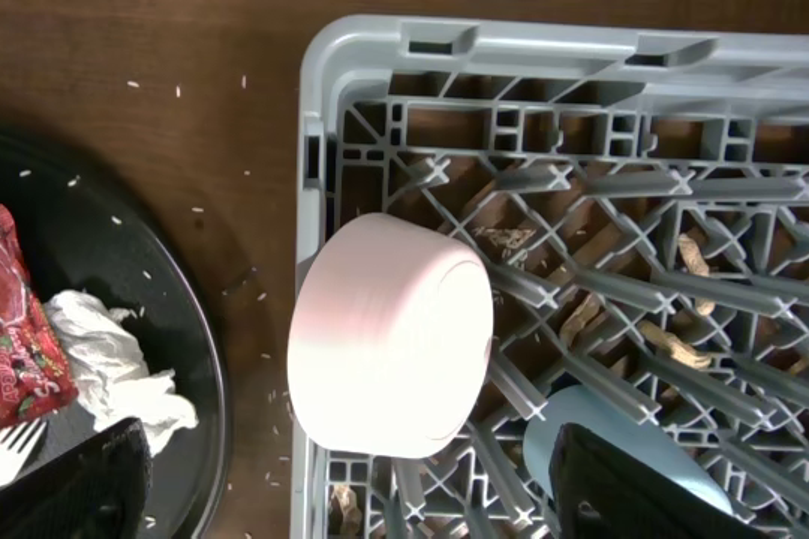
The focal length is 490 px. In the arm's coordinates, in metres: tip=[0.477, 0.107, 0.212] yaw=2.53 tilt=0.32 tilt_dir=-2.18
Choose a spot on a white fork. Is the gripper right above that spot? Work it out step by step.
White fork: pixel (3, 457)
Where the gripper would land: (344, 331)
Gap right in the picture: about -0.224 m
Gap up in the picture: about -0.116 m
Picture right, in the arm's axes = (cos(yaw), sin(yaw)) = (cos(2.53), sin(2.53)) = (-0.819, 0.574)
Picture up, in the arm's axes = (-sin(yaw), cos(yaw)) = (-0.574, -0.819)
Move = gap right * picture right + gap up * picture up = -0.224 * (-0.819, 0.574) + (-0.116) * (-0.574, -0.819) = (0.250, -0.034) m
Goal = tip + move = (0.477, 0.107) + (0.250, -0.034) = (0.727, 0.073) m
Length of the move = sqrt(0.250^2 + (-0.034)^2) = 0.252 m
Lined up (within 0.02 m)? 0.252 >= 0.02, so no
